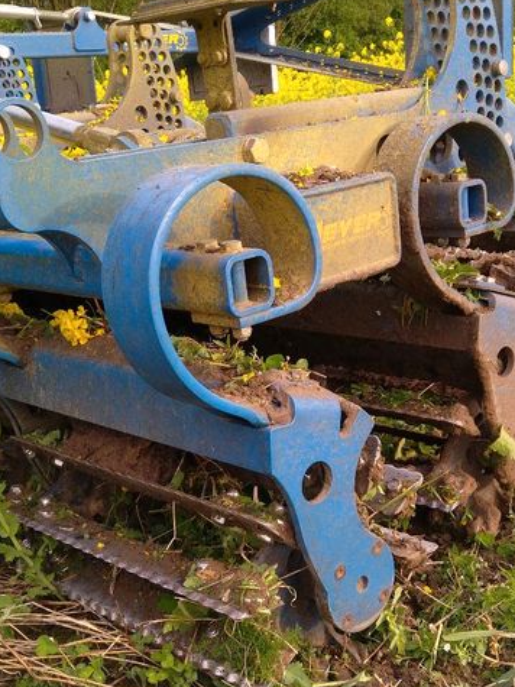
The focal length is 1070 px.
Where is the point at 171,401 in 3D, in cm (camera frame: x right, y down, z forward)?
(-21, 14, 263)

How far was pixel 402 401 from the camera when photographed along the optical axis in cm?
334

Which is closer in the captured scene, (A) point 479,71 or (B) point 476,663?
(B) point 476,663

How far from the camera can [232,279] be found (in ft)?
7.35

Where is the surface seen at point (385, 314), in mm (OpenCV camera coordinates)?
(404, -90, 3364)

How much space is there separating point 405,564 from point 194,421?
0.98m

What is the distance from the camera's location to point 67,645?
9.50 feet

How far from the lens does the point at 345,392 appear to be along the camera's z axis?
3554 mm

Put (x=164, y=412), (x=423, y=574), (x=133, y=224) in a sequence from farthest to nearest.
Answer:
(x=423, y=574), (x=164, y=412), (x=133, y=224)

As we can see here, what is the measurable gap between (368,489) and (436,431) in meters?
0.76

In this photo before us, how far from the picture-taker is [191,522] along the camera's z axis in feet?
9.58

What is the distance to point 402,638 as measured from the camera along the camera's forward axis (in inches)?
114

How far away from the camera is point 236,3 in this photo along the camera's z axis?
3.18 metres

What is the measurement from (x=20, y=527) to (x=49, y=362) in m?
0.62

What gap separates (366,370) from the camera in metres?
3.57

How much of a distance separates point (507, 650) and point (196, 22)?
2186mm

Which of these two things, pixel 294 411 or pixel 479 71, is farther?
pixel 479 71

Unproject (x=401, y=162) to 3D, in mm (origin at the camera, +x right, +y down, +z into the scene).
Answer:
(397, -497, 2949)

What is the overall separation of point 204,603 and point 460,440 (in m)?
1.09

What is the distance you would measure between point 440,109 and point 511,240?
883 mm

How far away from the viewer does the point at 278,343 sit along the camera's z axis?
3931mm

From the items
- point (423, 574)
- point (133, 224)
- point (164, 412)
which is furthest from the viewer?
point (423, 574)
